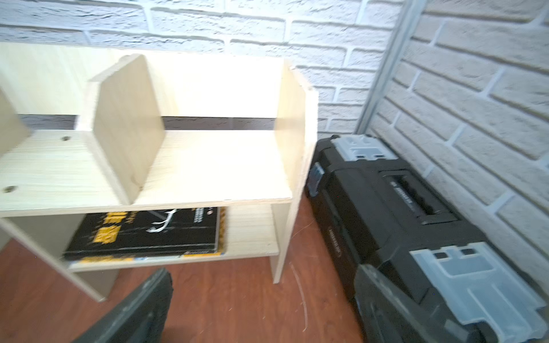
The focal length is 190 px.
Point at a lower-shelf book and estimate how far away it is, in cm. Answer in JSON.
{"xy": [142, 234], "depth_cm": 29.8}
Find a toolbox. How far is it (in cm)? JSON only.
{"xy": [401, 213], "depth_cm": 33.8}
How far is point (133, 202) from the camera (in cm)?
21.5
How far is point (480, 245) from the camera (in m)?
0.304
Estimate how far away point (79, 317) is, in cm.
33.5
